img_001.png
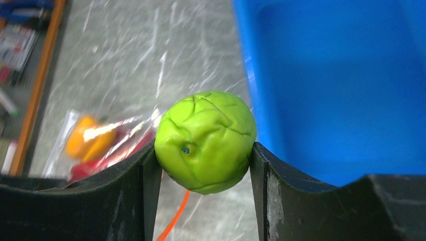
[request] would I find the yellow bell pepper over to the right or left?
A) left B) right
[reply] A
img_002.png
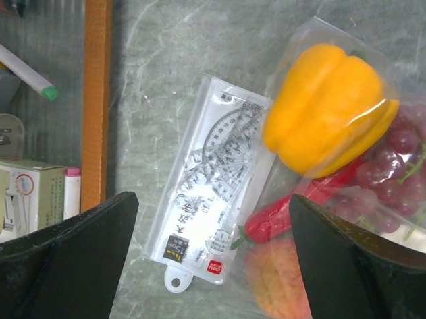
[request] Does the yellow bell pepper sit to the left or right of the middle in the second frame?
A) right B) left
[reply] A
